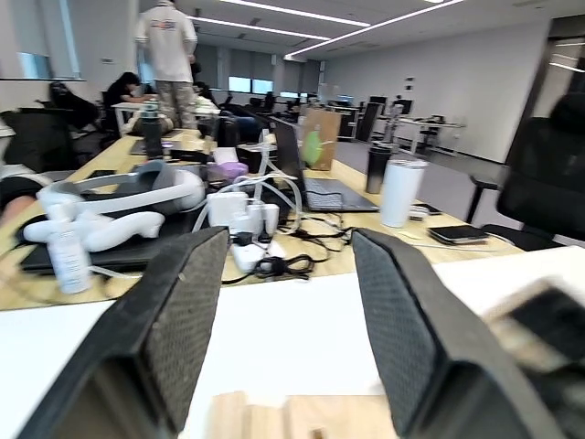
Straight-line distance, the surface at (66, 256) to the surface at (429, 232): 77.4 cm.
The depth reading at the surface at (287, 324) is 39.5 cm.
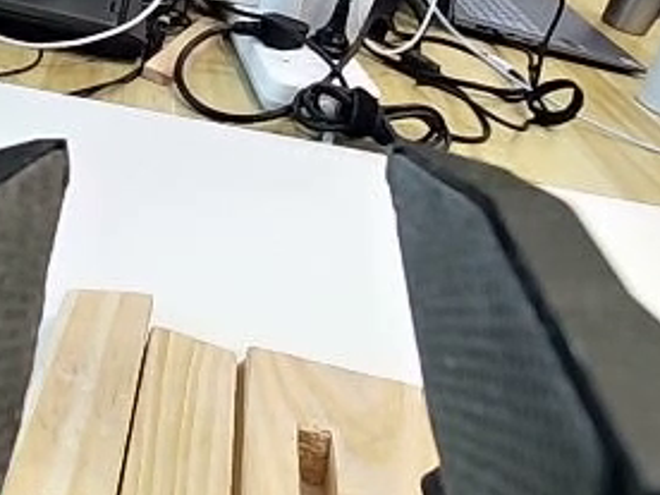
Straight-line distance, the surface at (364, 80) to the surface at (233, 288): 25.9 cm.
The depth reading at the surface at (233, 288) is 34.4 cm.
